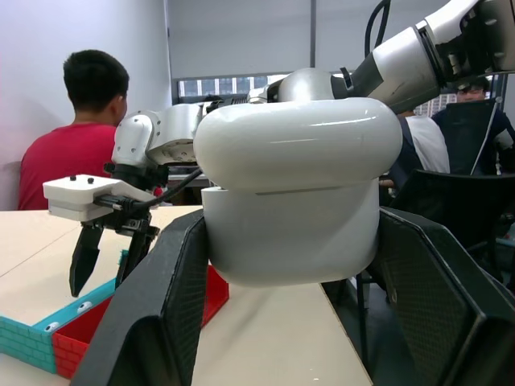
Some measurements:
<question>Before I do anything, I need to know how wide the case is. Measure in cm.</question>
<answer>4.9 cm</answer>
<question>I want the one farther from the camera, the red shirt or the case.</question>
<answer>the red shirt</answer>
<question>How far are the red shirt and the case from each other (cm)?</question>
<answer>99.2 cm</answer>
